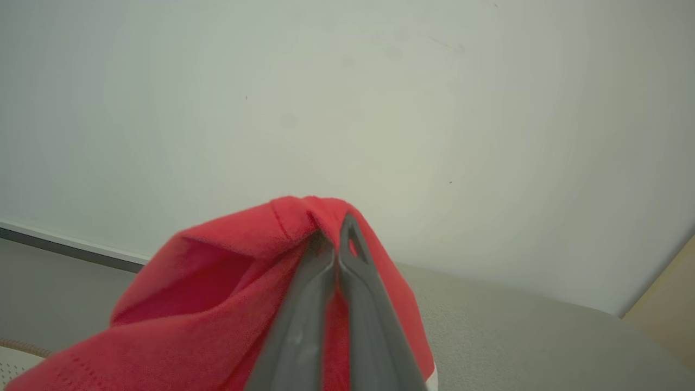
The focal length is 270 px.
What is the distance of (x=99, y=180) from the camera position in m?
0.676

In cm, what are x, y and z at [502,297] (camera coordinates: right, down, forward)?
(35.5, 19.4, 60.4)

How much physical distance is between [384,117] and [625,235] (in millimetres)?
827

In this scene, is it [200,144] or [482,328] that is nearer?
[482,328]

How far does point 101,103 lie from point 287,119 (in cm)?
45.3

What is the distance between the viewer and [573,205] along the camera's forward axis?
2.362 feet

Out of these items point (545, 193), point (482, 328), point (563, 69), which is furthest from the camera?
point (545, 193)

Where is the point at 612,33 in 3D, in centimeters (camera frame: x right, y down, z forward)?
(56.4, -38.7, 52.7)

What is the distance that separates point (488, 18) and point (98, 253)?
117.4cm

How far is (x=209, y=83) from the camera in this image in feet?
1.960

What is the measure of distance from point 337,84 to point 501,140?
1.384ft

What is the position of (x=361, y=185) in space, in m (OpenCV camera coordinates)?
(0.032, -0.077, 0.699)

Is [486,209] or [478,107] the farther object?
[486,209]

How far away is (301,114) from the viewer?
0.628 meters

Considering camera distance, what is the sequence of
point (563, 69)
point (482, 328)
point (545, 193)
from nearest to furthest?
point (482, 328), point (563, 69), point (545, 193)

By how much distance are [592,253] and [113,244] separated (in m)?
1.449

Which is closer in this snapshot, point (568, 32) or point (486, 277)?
point (568, 32)

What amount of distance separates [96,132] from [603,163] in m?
1.303

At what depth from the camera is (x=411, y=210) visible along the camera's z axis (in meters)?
0.728

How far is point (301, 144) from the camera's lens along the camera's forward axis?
655mm

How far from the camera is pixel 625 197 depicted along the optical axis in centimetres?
71.0

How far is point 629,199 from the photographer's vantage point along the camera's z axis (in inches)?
28.03

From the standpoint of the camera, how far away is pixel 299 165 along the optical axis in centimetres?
67.6
